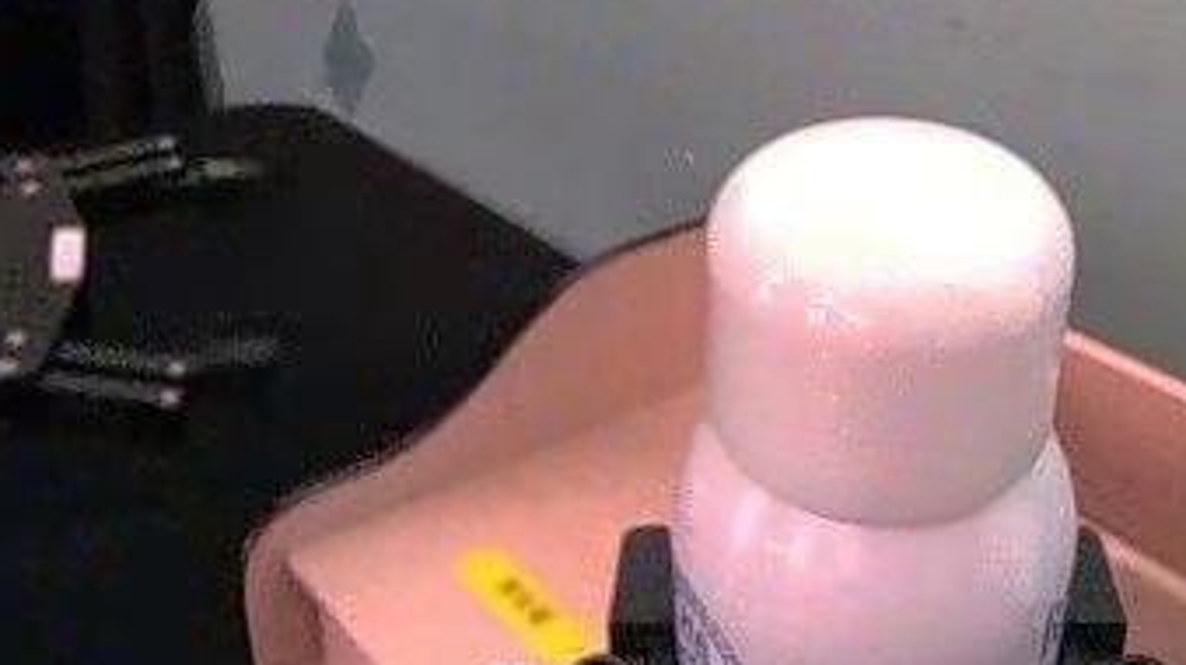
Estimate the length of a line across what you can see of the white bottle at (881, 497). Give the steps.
True size ≈ 3.8 cm
Edges: (680, 497), (1072, 497)
Size in pixels = 1072 − 680 = 392 px
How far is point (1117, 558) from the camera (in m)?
0.301
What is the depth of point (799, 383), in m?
0.115
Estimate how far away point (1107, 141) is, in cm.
46.7
